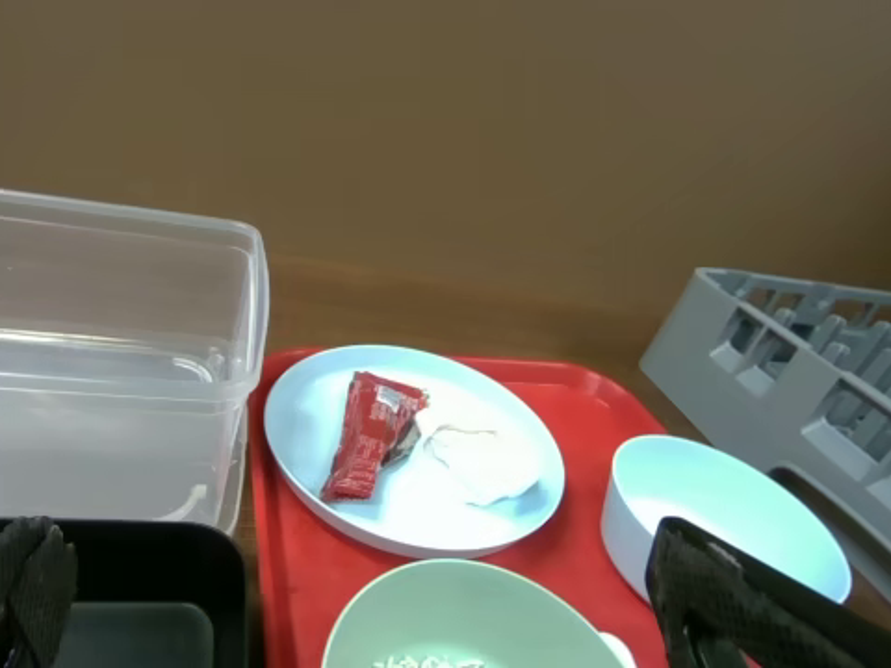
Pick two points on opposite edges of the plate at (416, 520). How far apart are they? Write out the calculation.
Physical size: about 18.1 cm
Edges: (266, 404), (560, 502)
Size in pixels = sqrt((560 - 266)^2 + (502 - 404)^2) = 310 px
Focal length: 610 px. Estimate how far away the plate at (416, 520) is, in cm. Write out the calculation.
Depth = focal length * physical size / size in pixels = 610 * 18.1 / 310 = 35.6 cm
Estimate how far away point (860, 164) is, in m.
0.628
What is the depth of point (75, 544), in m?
0.243
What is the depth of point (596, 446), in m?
0.424
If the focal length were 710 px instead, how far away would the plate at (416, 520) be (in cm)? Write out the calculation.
Depth = focal length * physical size / size in pixels = 710 * 18.1 / 310 = 41.5 cm
